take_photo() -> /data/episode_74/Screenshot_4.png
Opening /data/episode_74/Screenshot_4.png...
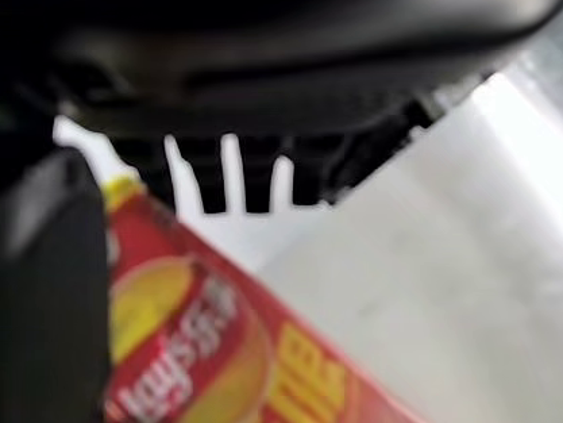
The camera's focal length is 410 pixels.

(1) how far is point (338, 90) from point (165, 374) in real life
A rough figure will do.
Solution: Somewhere around 3 inches.
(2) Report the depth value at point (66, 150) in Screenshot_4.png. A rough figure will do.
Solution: 3 inches.
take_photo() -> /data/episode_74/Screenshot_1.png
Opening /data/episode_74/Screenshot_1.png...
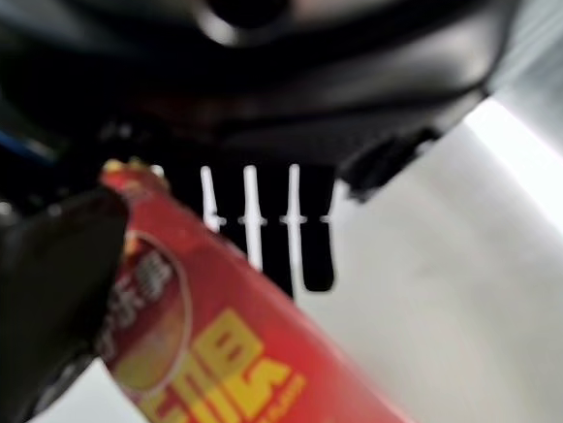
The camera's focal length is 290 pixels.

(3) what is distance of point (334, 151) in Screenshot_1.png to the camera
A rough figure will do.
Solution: I'd say 3 inches.
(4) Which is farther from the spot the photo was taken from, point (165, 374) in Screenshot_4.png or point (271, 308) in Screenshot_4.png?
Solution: Point (271, 308) in Screenshot_4.png sits farther back.
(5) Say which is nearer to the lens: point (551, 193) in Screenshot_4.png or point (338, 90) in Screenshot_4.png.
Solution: It looks like point (338, 90) in Screenshot_4.png is nearer.
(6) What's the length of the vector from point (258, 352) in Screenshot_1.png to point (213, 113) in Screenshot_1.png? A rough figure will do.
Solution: Around 2 inches, point to point.
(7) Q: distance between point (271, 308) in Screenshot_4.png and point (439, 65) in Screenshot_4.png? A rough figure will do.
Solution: Roughly 3 inches in a straight line.
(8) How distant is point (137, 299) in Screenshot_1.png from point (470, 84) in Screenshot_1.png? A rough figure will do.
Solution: 4 inches
